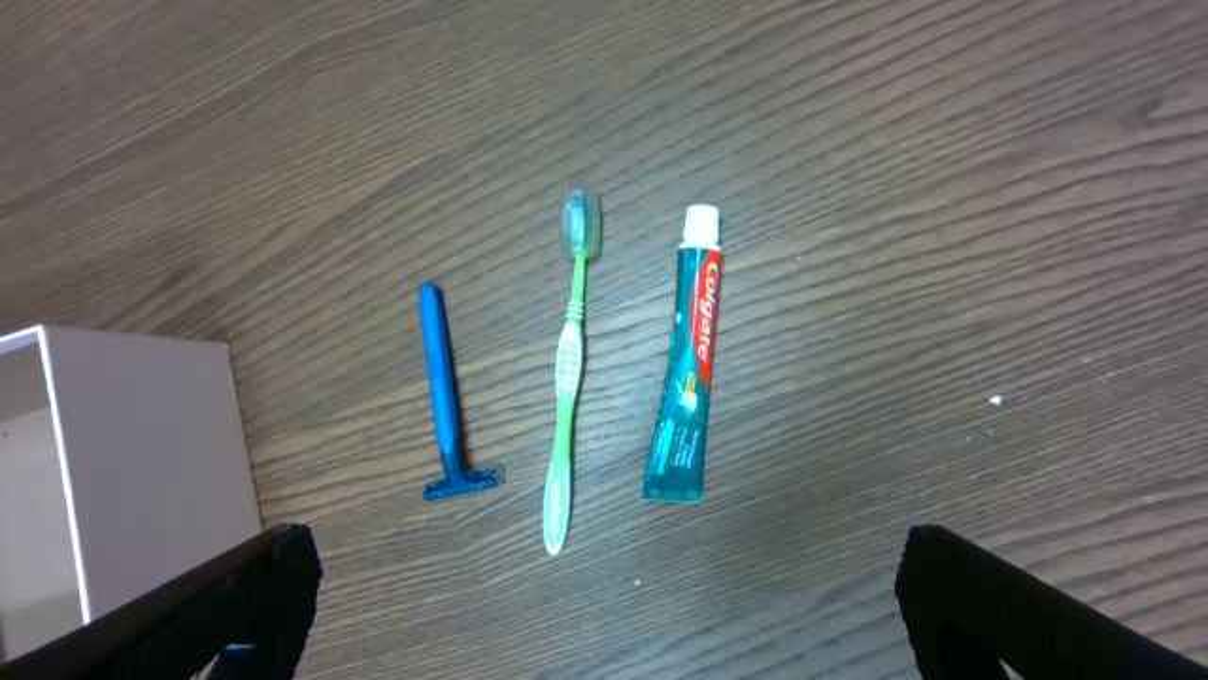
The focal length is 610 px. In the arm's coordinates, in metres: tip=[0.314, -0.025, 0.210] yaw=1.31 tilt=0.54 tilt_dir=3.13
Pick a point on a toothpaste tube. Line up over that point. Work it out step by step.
Toothpaste tube: at (672, 484)
Where the gripper would land: (663, 450)
Offset right in the picture ≈ 0.004 m
Offset up in the picture ≈ -0.016 m
Picture right, in the arm's axes = (cos(yaw), sin(yaw)) = (cos(1.31), sin(1.31)) = (0.258, 0.966)
Picture up, in the arm's axes = (-sin(yaw), cos(yaw)) = (-0.966, 0.258)
Move = offset right × picture right + offset up × picture up = 0.004 × (0.258, 0.966) + (-0.016) × (-0.966, 0.258) = (0.016, 0.000) m
New position = tip + move = (0.314, -0.025) + (0.016, 0.000) = (0.330, -0.025) m
Distance to move = √(0.016² + 0.000²) = 0.016 m
Lined up to begin with (within 0.02 m)? 0.016 < 0.02, so yes
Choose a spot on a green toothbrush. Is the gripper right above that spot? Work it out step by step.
Green toothbrush: at (580, 214)
Where the gripper would land: (663, 450)
Offset right in the picture ≈ -0.041 m
Offset up in the picture ≈ 0.119 m
Picture right, in the arm's axes = (cos(yaw), sin(yaw)) = (cos(1.31), sin(1.31)) = (0.258, 0.966)
Picture up, in the arm's axes = (-sin(yaw), cos(yaw)) = (-0.966, 0.258)
Move = offset right × picture right + offset up × picture up = -0.041 × (0.258, 0.966) + 0.119 × (-0.966, 0.258) = (-0.126, -0.009) m
New position = tip + move = (0.314, -0.025) + (-0.126, -0.009) = (0.188, -0.034) m
Distance to move = √((-0.126)² + (-0.009)²) = 0.126 m
Lined up (within 0.02 m)? 0.126 ≥ 0.02, so no
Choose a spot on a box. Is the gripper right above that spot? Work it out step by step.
Box: at (127, 490)
Where the gripper would land: (663, 450)
Offset right in the picture ≈ -0.251 m
Offset up in the picture ≈ -0.019 m
Picture right, in the arm's axes = (cos(yaw), sin(yaw)) = (cos(1.31), sin(1.31)) = (0.258, 0.966)
Picture up, in the arm's axes = (-sin(yaw), cos(yaw)) = (-0.966, 0.258)
Move = offset right × picture right + offset up × picture up = -0.251 × (0.258, 0.966) + (-0.019) × (-0.966, 0.258) = (-0.046, -0.247) m
New position = tip + move = (0.314, -0.025) + (-0.046, -0.247) = (0.268, -0.272) m
Distance to move = √((-0.046)² + (-0.247)²) = 0.251 m
Lined up (within 0.02 m)? 0.251 ≥ 0.02, so no
